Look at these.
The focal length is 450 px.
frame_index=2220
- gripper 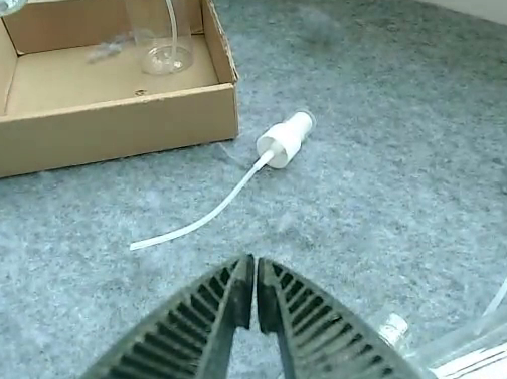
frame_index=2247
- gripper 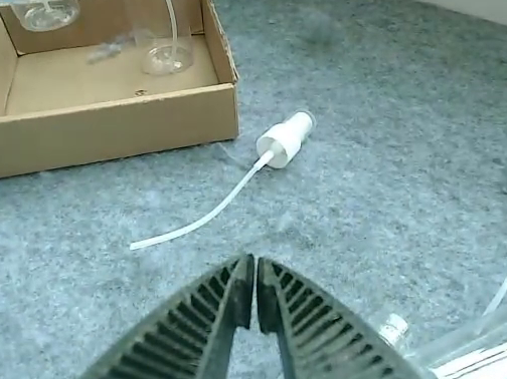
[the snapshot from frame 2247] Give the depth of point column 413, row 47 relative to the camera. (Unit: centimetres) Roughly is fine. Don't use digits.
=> thirty-seven centimetres
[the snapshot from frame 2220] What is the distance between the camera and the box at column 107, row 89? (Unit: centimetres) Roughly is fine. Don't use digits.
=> thirty-four centimetres
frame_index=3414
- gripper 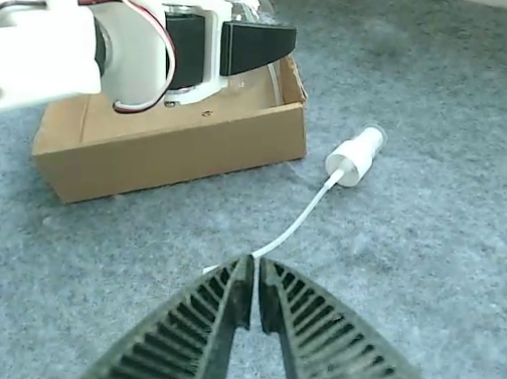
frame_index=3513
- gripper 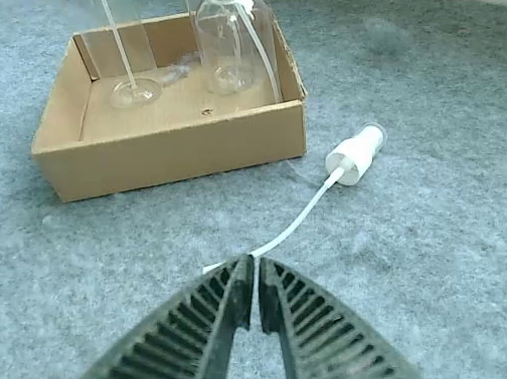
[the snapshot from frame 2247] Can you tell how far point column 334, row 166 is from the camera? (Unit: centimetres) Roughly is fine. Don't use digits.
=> twenty-eight centimetres
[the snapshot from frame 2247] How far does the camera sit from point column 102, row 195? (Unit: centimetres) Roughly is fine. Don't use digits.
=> twenty-seven centimetres
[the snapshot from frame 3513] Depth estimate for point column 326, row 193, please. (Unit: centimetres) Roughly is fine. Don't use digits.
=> twenty-six centimetres
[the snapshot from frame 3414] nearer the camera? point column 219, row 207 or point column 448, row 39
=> point column 219, row 207
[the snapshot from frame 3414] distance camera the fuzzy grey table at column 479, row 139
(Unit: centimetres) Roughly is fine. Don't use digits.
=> twenty-eight centimetres
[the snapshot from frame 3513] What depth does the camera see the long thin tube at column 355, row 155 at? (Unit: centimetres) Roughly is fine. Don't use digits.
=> twenty-five centimetres
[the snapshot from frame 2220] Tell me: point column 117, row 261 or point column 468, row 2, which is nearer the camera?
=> point column 117, row 261
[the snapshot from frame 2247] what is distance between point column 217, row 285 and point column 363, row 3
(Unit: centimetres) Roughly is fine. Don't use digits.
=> thirty-eight centimetres
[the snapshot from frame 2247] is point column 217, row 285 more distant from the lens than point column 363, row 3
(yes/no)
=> no
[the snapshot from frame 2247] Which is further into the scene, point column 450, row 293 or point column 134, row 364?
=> point column 450, row 293
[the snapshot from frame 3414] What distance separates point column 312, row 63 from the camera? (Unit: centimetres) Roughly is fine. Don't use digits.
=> thirty-seven centimetres
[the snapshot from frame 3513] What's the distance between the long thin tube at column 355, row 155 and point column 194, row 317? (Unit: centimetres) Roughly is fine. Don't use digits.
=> seventeen centimetres
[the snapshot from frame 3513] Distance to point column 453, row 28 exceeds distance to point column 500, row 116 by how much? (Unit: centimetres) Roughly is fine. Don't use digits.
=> nine centimetres
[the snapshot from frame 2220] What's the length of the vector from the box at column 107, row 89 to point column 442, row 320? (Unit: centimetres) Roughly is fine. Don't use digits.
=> twenty-seven centimetres
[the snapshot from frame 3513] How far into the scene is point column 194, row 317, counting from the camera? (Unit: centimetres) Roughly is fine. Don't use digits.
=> ten centimetres
